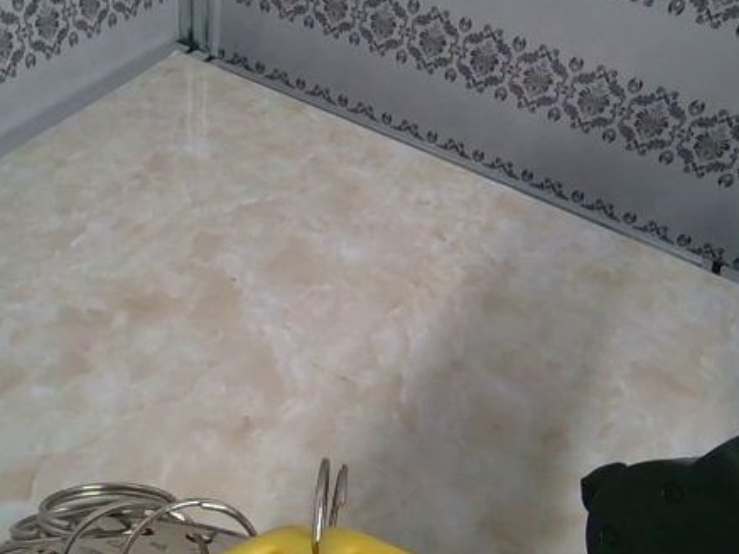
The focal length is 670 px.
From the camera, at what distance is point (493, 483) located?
444 mm

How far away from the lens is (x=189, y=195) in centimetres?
59.9

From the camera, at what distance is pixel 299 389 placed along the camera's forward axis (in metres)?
0.469

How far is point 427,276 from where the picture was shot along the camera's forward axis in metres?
0.578

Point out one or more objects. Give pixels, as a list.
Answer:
- keyring (326,497)

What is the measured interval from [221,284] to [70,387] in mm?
145

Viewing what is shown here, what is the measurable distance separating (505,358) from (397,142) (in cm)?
29.3

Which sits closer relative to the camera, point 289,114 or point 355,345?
point 355,345

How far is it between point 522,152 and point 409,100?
0.143 meters

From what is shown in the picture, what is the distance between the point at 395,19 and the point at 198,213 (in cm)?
32.9

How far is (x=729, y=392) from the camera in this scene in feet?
1.792

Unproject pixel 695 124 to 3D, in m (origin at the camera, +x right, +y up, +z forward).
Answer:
(0.313, 0.146, 0.676)

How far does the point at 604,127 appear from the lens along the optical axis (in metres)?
0.715

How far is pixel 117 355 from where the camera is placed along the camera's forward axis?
0.459m

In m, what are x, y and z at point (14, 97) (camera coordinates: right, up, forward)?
(-0.348, 0.177, 0.632)

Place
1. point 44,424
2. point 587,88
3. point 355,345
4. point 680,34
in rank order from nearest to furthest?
1. point 44,424
2. point 355,345
3. point 680,34
4. point 587,88

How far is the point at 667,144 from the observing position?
2.292 ft

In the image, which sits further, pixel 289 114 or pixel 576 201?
pixel 576 201
